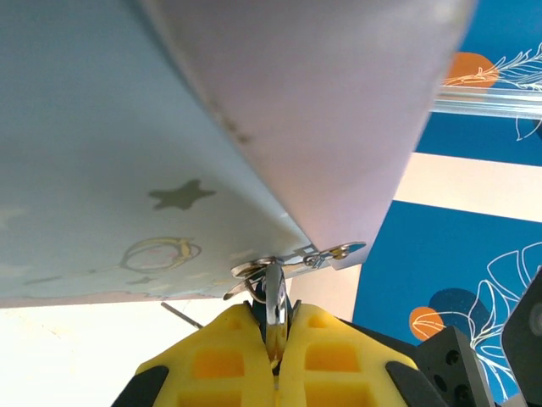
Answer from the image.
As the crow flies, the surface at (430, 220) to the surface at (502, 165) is 18.1cm.
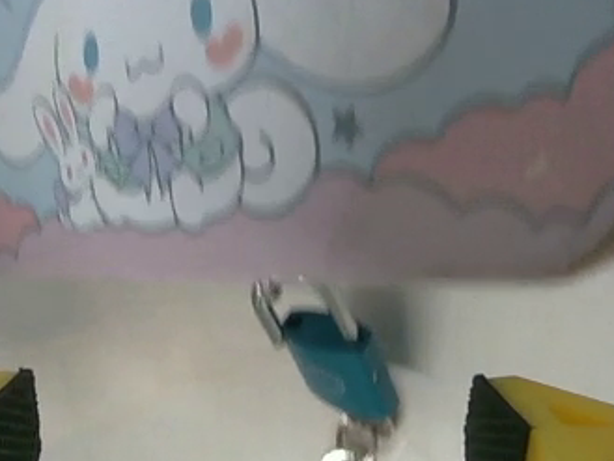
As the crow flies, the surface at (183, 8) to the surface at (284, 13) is 2.4cm.
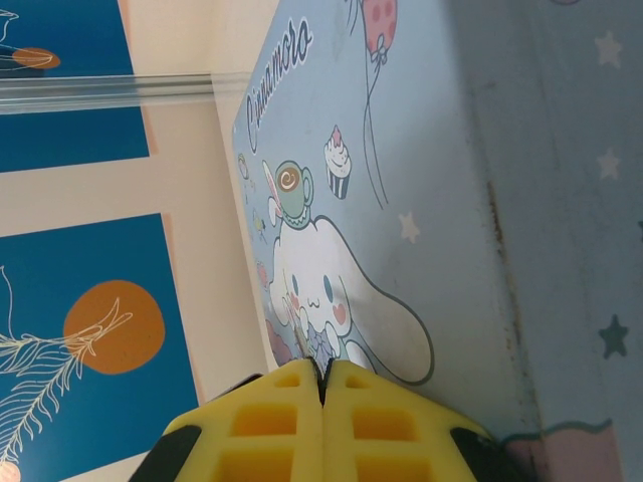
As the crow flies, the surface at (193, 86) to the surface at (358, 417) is 80.0cm.
